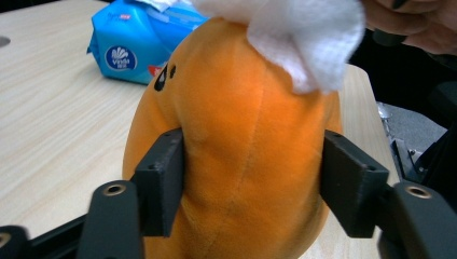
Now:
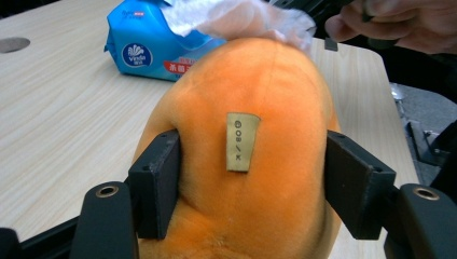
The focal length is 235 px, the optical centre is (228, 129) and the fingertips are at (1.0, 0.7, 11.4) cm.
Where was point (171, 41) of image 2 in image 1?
[157, 46]
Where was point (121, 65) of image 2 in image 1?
[104, 67]
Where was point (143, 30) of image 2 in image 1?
[129, 33]
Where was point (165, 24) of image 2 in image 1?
[151, 28]
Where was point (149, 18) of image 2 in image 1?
[135, 22]
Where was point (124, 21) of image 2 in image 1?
[109, 23]
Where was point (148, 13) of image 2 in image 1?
[134, 16]
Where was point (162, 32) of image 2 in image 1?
[147, 36]
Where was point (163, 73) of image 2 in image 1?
[147, 78]
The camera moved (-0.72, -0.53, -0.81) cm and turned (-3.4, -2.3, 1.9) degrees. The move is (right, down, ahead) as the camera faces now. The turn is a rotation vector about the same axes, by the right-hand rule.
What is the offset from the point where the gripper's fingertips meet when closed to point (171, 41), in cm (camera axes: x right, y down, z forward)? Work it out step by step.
Match in image 1: (157, 46)
Lens distortion: small
Without the rotation = (157, 46) rotated by (3.4, 2.3, -1.9) degrees = (163, 33)
Parallax in x = 163 − 171 = -8 px, too small to triangulate
Estimated depth ≈ 25.0 cm
Right of the camera = (x − centre x) × depth ÷ focal length = (171 − 228) × 25.0 ÷ 235 = -6.1 cm
Down from the camera = (y − centre y) × depth ÷ focal length = (41 − 129) × 25.0 ÷ 235 = -9.4 cm
Offset = (right, down, depth) − fingertips = (-6.1, -9.4, 25.0) − (1.0, 0.7, 11.4) = (-7.1, -10.1, 13.6) cm
Between the fingers? no
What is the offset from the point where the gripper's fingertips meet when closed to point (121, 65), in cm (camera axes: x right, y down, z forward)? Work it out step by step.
Match in image 1: (104, 67)
Lens distortion: small
Without the rotation = (104, 67) rotated by (3.4, 2.3, -1.9) degrees = (112, 57)
Parallax in x = 112 − 121 = -9 px, too small to triangulate
Estimated depth ≈ 27.7 cm
Right of the camera = (x − centre x) × depth ÷ focal length = (121 − 228) × 27.7 ÷ 235 = -12.6 cm
Down from the camera = (y − centre y) × depth ÷ focal length = (65 − 129) × 27.7 ÷ 235 = -7.5 cm
Offset = (right, down, depth) − fingertips = (-12.6, -7.5, 27.7) − (1.0, 0.7, 11.4) = (-13.6, -8.2, 16.3) cm
Between the fingers? no
